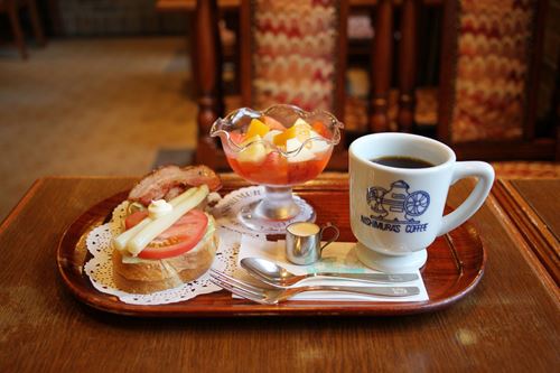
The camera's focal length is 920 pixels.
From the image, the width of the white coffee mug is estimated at 9.9 cm.
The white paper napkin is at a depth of 74.1 cm.
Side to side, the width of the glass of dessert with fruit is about 11.4 cm.
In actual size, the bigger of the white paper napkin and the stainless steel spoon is the white paper napkin.
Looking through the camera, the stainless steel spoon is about 72.0 cm away.
